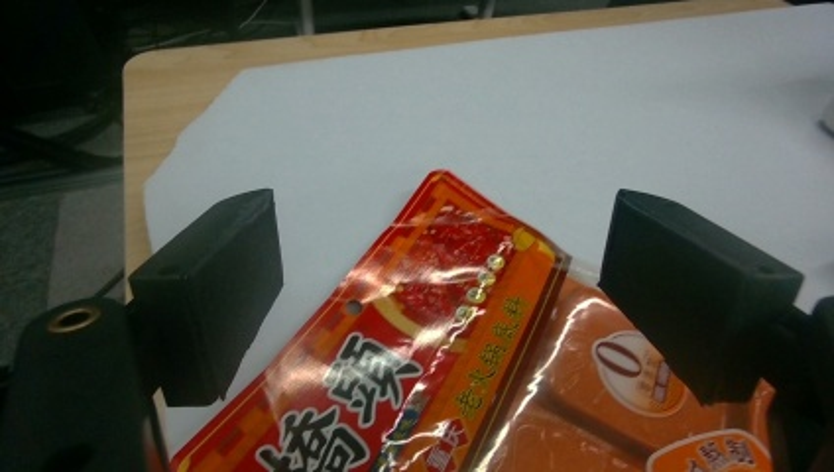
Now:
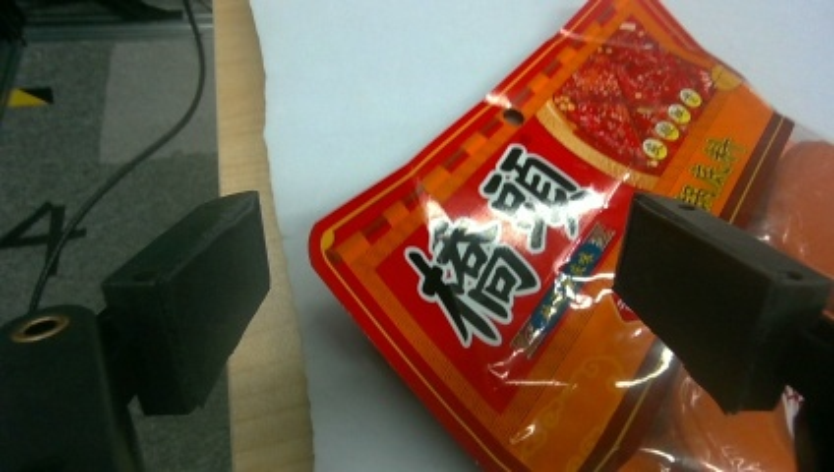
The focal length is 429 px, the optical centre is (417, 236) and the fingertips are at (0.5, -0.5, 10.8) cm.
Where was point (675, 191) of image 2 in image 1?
[478, 350]
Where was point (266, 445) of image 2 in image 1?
out of view
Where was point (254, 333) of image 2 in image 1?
out of view
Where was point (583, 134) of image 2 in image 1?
[409, 312]
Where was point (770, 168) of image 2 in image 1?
[545, 319]
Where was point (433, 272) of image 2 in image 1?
[281, 462]
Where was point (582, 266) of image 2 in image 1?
[402, 432]
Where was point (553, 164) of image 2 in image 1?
[383, 344]
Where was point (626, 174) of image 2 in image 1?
[441, 341]
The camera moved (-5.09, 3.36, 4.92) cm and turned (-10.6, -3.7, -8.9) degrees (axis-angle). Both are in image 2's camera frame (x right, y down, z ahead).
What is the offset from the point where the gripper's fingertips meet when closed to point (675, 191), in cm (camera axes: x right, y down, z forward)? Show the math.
Match in image 1: (478, 350)
Lens distortion: small
Without the rotation = (478, 350) rotated by (10.6, 3.7, 8.9) degrees = (492, 279)
Shift in x = 492 - 675 = -183 px
Pixels from centre = 492 - 417 = 75 px
Depth = (focal length × move right - pixels from centre × move ahead) / shift = (429 × (-5.09) - 75 × 4.92) / (-183) = (-2183.61 - 369) / (-183) = -2552.61 / (-183) = 13.9 cm
Right of the camera = (x - centre x) × depth / focal length = (675 - 417) × 13.9 / 429 = 8.4 cm
Down from the camera = (y - centre y) × depth / focal length = (191 - 236) × 13.9 / 429 = -1.5 cm
From the fingertips = (right, down, depth) - fingertips = (8.4, -1.5, 13.9) - (0.5, -0.5, 10.8) = (7.9, -1.0, 3.1) cm
Would closing now pinch that exact spot? no
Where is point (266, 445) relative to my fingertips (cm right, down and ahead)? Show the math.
Match in image 1: out of view, so can't triangulate
Depth by eye ≈ 11.8 cm
Right of the camera = (x - centre x) × depth / focal length = (266 - 417) × 11.8 / 429 = -4.2 cm
Down from the camera = (y - centre y) × depth / focal length = (445 - 236) × 11.8 / 429 = 5.7 cm
From the fingertips = (right, down, depth) - fingertips = (-4.2, 5.7, 11.8) - (0.5, -0.5, 10.8) = (-4.7, 6.2, 1.0) cm
Would closing now pinch that exact spot? no
